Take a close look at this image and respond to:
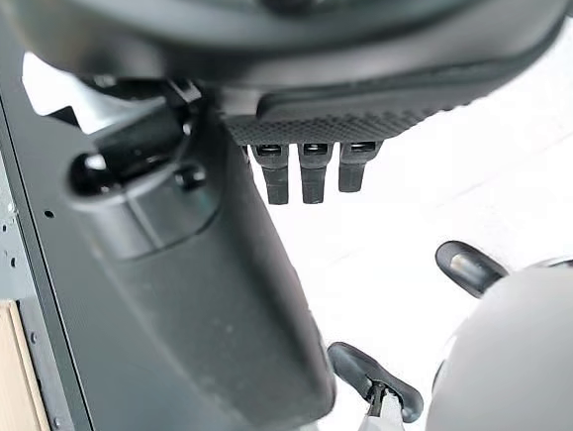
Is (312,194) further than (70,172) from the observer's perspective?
Yes

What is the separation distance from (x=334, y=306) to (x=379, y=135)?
574 mm

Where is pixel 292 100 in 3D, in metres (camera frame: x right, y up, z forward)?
(0.001, 0.023, 0.062)

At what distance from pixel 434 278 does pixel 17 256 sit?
2.093 ft

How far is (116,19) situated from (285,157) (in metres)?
0.094

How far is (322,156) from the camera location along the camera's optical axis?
126mm

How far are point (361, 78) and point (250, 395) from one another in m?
0.090

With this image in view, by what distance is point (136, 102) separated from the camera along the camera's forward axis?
0.174ft

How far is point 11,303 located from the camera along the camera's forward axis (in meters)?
0.322

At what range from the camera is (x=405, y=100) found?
0.215 feet

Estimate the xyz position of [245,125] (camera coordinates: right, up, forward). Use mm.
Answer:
(-11, 23, 77)

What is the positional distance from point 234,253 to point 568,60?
721mm

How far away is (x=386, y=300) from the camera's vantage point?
581 millimetres

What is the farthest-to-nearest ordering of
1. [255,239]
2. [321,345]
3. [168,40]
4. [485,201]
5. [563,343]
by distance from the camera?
[485,201] > [563,343] > [321,345] > [255,239] > [168,40]

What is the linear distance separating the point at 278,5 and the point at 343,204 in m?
0.596

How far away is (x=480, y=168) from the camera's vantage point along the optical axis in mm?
548

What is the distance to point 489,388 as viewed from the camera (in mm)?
167

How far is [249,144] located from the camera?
0.298ft

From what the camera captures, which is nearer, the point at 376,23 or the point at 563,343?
the point at 376,23

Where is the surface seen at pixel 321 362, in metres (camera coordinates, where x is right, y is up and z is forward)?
(0.012, -0.053, 0.105)

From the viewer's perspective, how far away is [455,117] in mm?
576

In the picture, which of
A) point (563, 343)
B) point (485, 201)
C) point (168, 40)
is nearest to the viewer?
point (168, 40)
